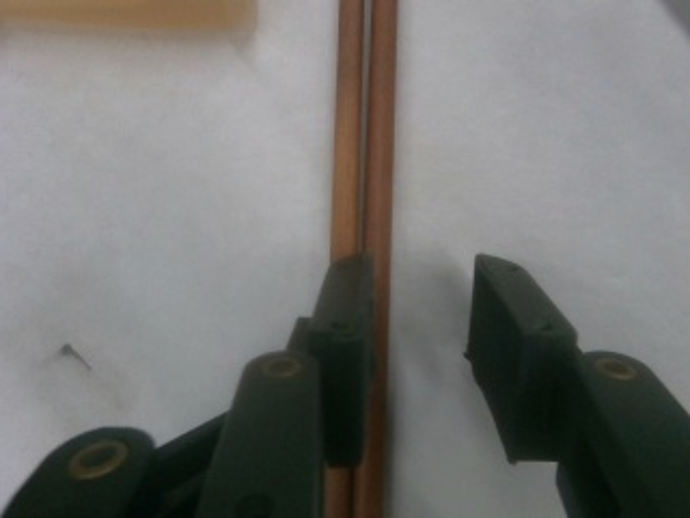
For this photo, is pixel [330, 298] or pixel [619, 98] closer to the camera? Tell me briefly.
Pixel [330, 298].
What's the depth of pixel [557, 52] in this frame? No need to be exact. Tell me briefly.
Its depth is about 11 centimetres.
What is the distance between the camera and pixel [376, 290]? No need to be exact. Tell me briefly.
It's about 12 centimetres away.
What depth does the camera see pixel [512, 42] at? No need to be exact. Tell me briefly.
Pixel [512, 42] sits about 12 centimetres away.
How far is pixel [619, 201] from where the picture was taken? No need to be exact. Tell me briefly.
Close to 11 centimetres.
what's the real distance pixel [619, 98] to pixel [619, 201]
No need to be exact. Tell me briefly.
3 centimetres or so.
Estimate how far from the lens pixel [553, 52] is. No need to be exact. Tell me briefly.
Approximately 11 centimetres.
